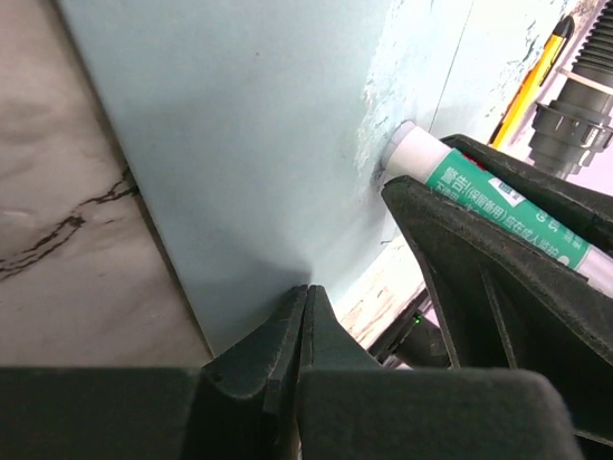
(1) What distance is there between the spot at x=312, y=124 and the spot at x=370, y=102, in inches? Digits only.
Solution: 1
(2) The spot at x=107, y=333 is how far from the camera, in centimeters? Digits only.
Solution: 8
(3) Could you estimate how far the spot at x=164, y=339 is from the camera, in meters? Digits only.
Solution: 0.10
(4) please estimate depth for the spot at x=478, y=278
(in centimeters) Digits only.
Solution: 13
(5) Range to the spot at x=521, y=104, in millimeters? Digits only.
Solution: 276
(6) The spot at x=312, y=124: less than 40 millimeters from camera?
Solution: no
